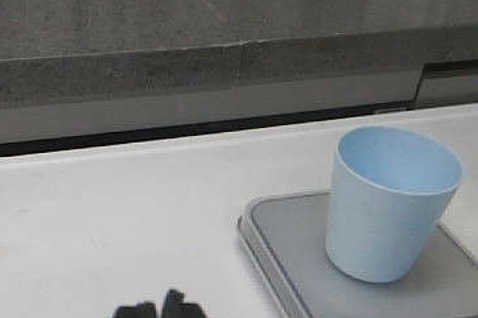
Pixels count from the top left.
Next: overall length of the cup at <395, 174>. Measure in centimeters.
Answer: Best guess, 9.9cm.
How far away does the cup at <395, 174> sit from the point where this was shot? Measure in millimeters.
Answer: The depth is 429mm.
